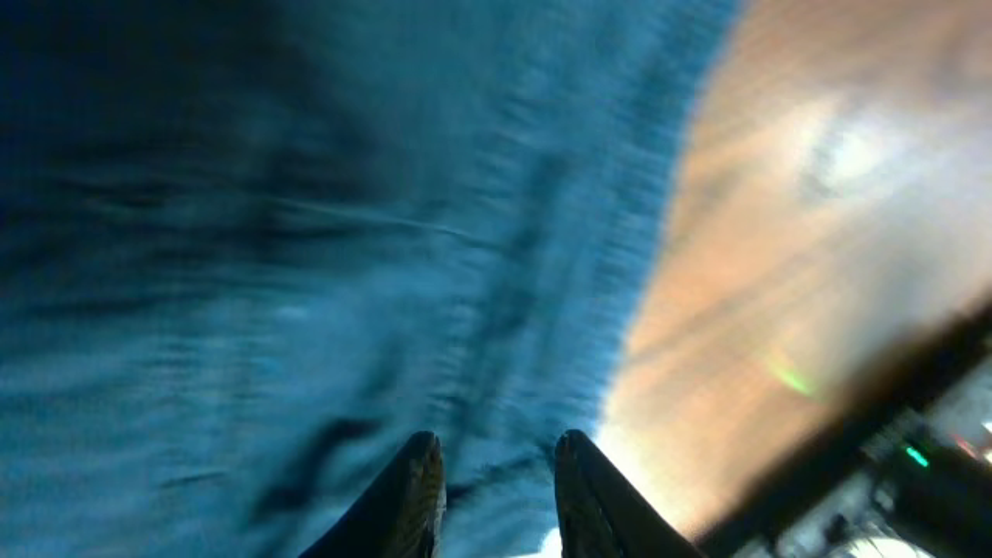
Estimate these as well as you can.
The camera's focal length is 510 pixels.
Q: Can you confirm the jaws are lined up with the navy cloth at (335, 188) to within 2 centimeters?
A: no
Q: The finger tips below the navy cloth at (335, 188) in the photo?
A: Yes.
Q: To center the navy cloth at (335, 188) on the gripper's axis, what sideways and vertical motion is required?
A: It's 4.7 centimeters to the left and 3.2 centimeters up in the gripper's frame.
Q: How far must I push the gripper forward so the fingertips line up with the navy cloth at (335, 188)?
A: 7.1 centimeters or so.
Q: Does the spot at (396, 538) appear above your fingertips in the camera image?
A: No.
